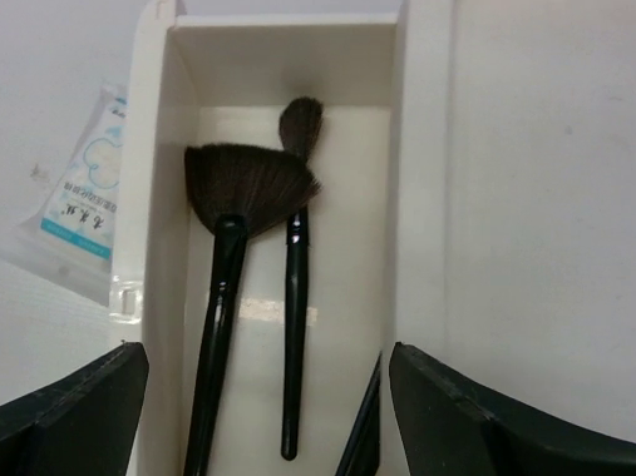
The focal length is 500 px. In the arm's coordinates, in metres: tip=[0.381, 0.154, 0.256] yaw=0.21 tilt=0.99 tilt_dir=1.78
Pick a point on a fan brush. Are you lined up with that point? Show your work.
Fan brush: at (223, 323)
Going straight down, the gripper lands at: (269, 353)
Gap right in the picture: about -0.022 m
Gap up in the picture: about 0.014 m
Picture right, in the arm's axes = (cos(yaw), sin(yaw)) = (cos(0.21), sin(0.21)) = (0.978, 0.208)
Picture up, in the arm's axes = (-sin(yaw), cos(yaw)) = (-0.208, 0.978)
Move = gap right * picture right + gap up * picture up = -0.022 * (0.978, 0.208) + 0.014 * (-0.208, 0.978) = (-0.024, 0.009) m
Target = tip + move = (0.381, 0.154) + (-0.024, 0.009) = (0.357, 0.163) m
Distance to move = sqrt((-0.024)^2 + 0.009^2) = 0.026 m
Lined up (within 0.02 m)? 0.026 >= 0.02, so no
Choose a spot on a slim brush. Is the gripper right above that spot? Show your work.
Slim brush: at (295, 311)
Going straight down, the gripper lands at: (269, 353)
Gap right in the picture: about 0.012 m
Gap up in the picture: about 0.020 m
Picture right, in the arm's axes = (cos(yaw), sin(yaw)) = (cos(0.21), sin(0.21)) = (0.978, 0.208)
Picture up, in the arm's axes = (-sin(yaw), cos(yaw)) = (-0.208, 0.978)
Move = gap right * picture right + gap up * picture up = 0.012 * (0.978, 0.208) + 0.020 * (-0.208, 0.978) = (0.008, 0.022) m
Target = tip + move = (0.381, 0.154) + (0.008, 0.022) = (0.389, 0.176) m
Distance to move = sqrt(0.008^2 + 0.022^2) = 0.023 m
Lined up (within 0.02 m)? 0.023 >= 0.02, so no
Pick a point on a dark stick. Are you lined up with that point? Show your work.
Dark stick: at (358, 467)
Going straight down, the gripper lands at: (269, 353)
Gap right in the picture: about 0.039 m
Gap up in the picture: about -0.051 m
Picture right, in the arm's axes = (cos(yaw), sin(yaw)) = (cos(0.21), sin(0.21)) = (0.978, 0.208)
Picture up, in the arm's axes = (-sin(yaw), cos(yaw)) = (-0.208, 0.978)
Move = gap right * picture right + gap up * picture up = 0.039 * (0.978, 0.208) + (-0.051) * (-0.208, 0.978) = (0.049, -0.042) m
Target = tip + move = (0.381, 0.154) + (0.049, -0.042) = (0.430, 0.112) m
Distance to move = sqrt(0.049^2 + (-0.042)^2) = 0.065 m
Lined up (within 0.02 m)? 0.065 >= 0.02, so no
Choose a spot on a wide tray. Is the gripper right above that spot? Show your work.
Wide tray: at (533, 211)
Going straight down, the gripper lands at: (269, 353)
Gap right in the picture: about 0.092 m
Gap up in the picture: about 0.047 m
Picture right, in the arm's axes = (cos(yaw), sin(yaw)) = (cos(0.21), sin(0.21)) = (0.978, 0.208)
Picture up, in the arm's axes = (-sin(yaw), cos(yaw)) = (-0.208, 0.978)
Move = gap right * picture right + gap up * picture up = 0.092 * (0.978, 0.208) + 0.047 * (-0.208, 0.978) = (0.080, 0.065) m
Target = tip + move = (0.381, 0.154) + (0.080, 0.065) = (0.461, 0.219) m
Distance to move = sqrt(0.080^2 + 0.065^2) = 0.103 m
Lined up (within 0.02 m)? 0.103 >= 0.02, so no
